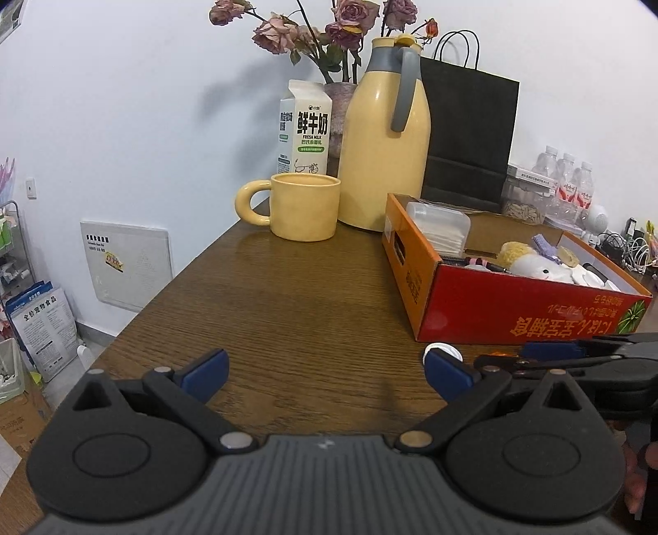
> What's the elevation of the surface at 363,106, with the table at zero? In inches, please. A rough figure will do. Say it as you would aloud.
seven inches
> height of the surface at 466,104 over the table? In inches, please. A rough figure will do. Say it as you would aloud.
ten inches
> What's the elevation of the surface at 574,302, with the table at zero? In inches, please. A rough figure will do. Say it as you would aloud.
two inches
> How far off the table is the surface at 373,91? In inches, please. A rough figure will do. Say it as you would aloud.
eight inches
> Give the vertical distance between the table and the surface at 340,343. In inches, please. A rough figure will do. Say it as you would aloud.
zero inches
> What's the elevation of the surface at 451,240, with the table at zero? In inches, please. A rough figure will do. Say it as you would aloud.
one inch
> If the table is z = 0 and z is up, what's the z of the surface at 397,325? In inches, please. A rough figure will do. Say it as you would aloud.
zero inches
